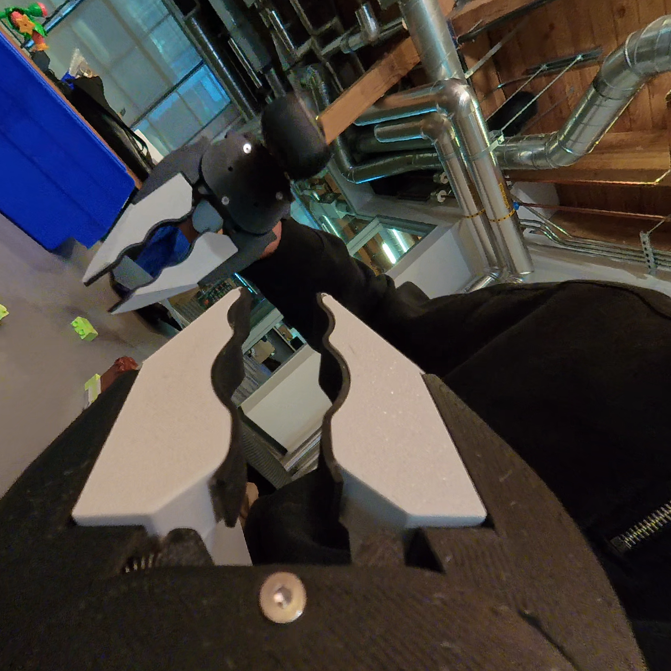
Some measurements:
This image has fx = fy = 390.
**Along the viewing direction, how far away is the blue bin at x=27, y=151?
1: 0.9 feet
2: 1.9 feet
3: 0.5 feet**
1

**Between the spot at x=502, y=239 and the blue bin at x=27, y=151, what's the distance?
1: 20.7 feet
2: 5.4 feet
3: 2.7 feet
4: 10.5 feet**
4

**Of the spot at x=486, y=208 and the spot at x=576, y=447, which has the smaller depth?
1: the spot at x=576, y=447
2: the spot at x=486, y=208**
1

